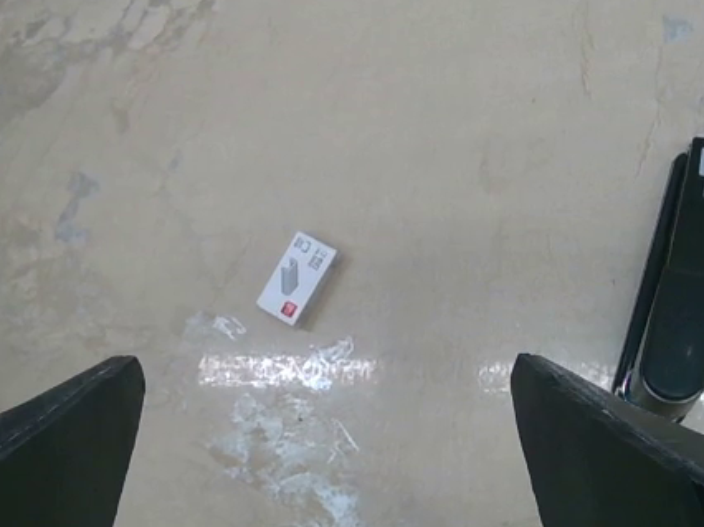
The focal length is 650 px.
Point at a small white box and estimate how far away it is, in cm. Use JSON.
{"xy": [304, 266], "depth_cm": 40.2}
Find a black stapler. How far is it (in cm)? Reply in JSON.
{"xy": [668, 349], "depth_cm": 28.1}
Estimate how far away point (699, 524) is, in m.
0.07
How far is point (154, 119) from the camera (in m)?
0.49
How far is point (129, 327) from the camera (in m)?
0.45
